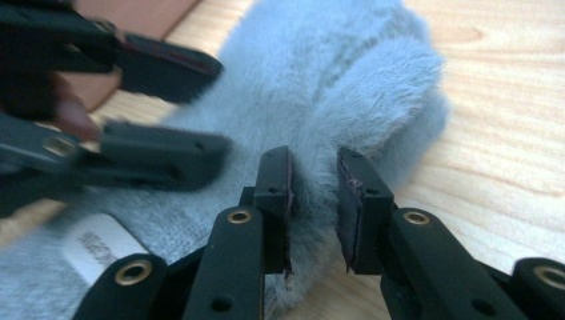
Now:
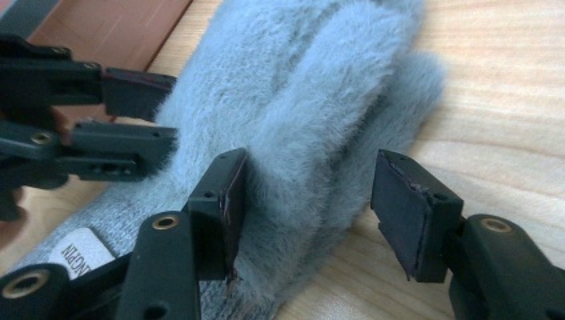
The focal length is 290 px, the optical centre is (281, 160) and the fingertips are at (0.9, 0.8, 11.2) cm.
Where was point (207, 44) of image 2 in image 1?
[251, 41]
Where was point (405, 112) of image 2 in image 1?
[418, 139]
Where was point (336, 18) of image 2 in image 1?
[379, 47]
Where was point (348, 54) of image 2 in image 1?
[384, 81]
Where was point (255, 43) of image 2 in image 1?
[302, 55]
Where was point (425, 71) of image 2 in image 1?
[435, 105]
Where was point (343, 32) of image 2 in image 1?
[383, 61]
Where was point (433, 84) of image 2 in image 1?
[440, 119]
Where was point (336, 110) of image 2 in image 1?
[361, 130]
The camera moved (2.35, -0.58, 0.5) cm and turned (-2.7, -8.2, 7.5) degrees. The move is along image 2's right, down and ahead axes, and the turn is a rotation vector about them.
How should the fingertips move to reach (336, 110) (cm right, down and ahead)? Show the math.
In image 1: (361, 130)
Lens distortion: small
Without the rotation = (361, 130) rotated by (2.7, 8.2, -7.5) degrees = (403, 101)
Shift in x = 403 - 336 = 67 px
Pixels from centre = 403 - 281 = 122 px
Depth = (focal length * move right - pixels from centre * move ahead) / shift = (290 * 2.35 - 122 * 0.5) / 67 = (681.5 - 61) / 67 = 620.5 / 67 = 9.3 cm
Right of the camera = (x - centre x) * depth / focal length = (336 - 281) * 9.3 / 290 = 1.8 cm
Down from the camera = (y - centre y) * depth / focal length = (110 - 160) * 9.3 / 290 = -1.6 cm
From the fingertips = (right, down, depth) - fingertips = (1.8, -1.6, 9.3) - (0.9, 0.8, 11.2) = (0.9, -2.4, -1.9) cm
Would closing now pinch that exact spot? no
